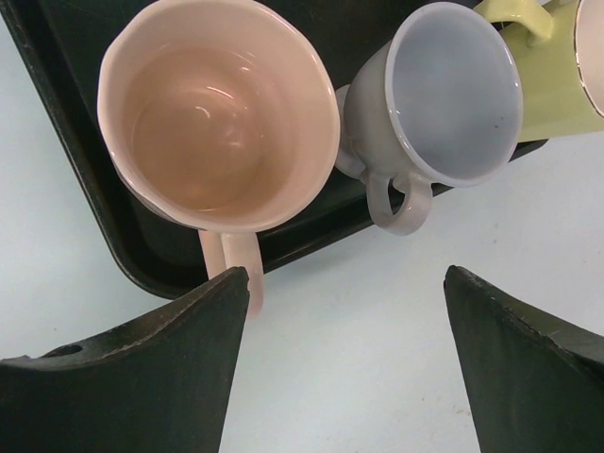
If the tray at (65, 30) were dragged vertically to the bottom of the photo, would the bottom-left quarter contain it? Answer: yes
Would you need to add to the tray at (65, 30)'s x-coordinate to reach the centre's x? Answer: yes
